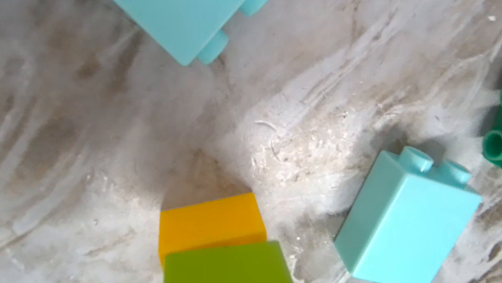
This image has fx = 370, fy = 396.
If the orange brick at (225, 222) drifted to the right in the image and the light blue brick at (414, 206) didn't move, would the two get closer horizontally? Yes
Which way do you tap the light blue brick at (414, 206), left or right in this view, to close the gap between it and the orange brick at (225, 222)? Left
